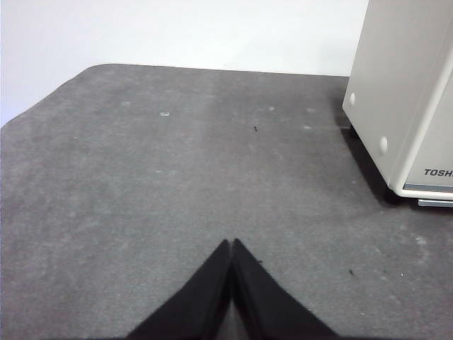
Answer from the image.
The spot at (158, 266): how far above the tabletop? Relative to the tabletop, the height of the spot at (158, 266) is 0.0 centimeters.
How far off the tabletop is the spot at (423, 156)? Measured up from the tabletop, the spot at (423, 156) is at 6.9 centimeters.
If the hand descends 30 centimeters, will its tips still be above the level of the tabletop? No.
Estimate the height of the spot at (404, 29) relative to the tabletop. Relative to the tabletop, the height of the spot at (404, 29) is 15.8 centimeters.
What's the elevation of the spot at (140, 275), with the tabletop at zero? Measured up from the tabletop, the spot at (140, 275) is at 0.0 centimeters.
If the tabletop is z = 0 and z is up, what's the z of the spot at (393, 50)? Measured up from the tabletop, the spot at (393, 50) is at 13.7 centimeters.
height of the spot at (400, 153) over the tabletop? The spot at (400, 153) is 6.6 centimeters above the tabletop.
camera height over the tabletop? The lens's height over the tabletop is 20.9 centimeters.
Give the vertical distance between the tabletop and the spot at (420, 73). Relative to the tabletop, the height of the spot at (420, 73) is 13.3 centimeters.
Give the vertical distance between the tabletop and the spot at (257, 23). The spot at (257, 23) is 9.5 centimeters above the tabletop.
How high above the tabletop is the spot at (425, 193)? Relative to the tabletop, the height of the spot at (425, 193) is 3.1 centimeters.
